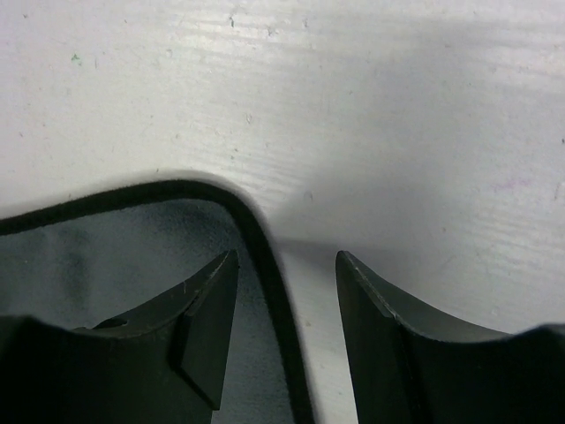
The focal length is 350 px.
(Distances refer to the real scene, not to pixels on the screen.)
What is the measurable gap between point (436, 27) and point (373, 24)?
0.067ft

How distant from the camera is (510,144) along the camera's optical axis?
11.6cm

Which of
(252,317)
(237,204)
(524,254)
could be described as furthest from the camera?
(252,317)

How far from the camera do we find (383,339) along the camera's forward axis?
0.08 m

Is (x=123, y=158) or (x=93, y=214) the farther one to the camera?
(x=93, y=214)

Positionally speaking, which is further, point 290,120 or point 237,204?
point 237,204

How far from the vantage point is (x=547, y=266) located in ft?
0.41

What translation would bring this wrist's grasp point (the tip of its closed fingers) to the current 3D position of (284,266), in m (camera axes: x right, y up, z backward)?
(-0.001, -0.005, -0.016)

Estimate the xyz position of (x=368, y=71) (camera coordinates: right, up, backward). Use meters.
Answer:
(0.028, 0.052, -0.124)

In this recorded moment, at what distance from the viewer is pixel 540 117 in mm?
111

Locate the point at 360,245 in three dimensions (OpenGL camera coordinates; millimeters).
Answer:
(30, -12, -148)

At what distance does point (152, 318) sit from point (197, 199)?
3.84 inches

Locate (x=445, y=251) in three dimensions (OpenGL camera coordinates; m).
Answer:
(0.062, -0.013, -0.137)

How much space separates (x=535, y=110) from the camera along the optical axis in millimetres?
111

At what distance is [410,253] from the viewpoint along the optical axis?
142 mm

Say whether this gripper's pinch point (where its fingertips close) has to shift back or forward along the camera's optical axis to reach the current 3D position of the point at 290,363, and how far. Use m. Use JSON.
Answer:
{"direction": "forward", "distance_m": 0.036}

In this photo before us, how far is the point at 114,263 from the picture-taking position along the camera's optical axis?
0.21 m

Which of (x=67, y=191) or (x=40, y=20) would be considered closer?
(x=40, y=20)

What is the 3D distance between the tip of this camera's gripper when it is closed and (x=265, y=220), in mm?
22

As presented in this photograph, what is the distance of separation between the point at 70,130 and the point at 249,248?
11.6 cm

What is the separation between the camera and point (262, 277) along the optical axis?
0.17 meters

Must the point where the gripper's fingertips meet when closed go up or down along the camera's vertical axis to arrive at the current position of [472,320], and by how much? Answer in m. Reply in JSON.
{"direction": "down", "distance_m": 0.025}

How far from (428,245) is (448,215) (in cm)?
1.4

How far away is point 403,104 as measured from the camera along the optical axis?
12.4 cm

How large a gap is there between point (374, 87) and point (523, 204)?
0.07 m

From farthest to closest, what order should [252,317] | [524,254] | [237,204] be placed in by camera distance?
[252,317]
[237,204]
[524,254]

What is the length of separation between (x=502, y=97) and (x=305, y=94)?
0.07m
